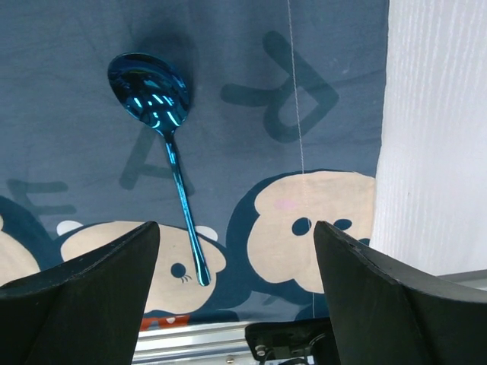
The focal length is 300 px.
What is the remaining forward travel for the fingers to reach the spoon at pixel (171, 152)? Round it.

2 in.

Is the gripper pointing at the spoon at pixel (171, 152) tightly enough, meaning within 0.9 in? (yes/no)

No.

